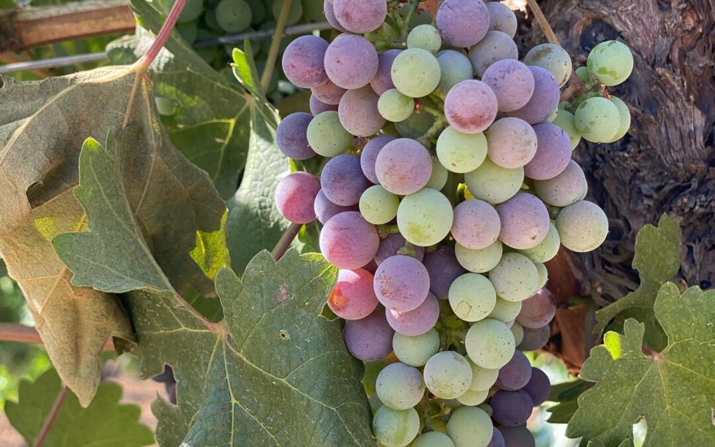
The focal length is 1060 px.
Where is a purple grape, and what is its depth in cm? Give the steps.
Pixel: (349, 240)
Opposite edges: (320, 232), (377, 248)
Span in pixels = sqrt((377 - 320)^2 + (248 - 232)^2) = 59 px
Physical span ≈ 1.3 cm
Depth = focal length * physical span / span in pixels = 1060 * 1.3 / 59 = 23.4 cm
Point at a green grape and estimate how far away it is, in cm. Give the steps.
Pixel: (494, 181)
Opposite edges: (465, 182), (524, 181)
Span in pixels = sqrt((524 - 465)^2 + (182 - 181)^2) = 59 px
Physical span ≈ 1.3 cm
Depth = focal length * physical span / span in pixels = 1060 * 1.3 / 59 = 23.4 cm
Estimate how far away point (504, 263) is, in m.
0.237
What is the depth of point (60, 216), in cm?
28.0
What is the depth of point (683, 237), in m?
0.297
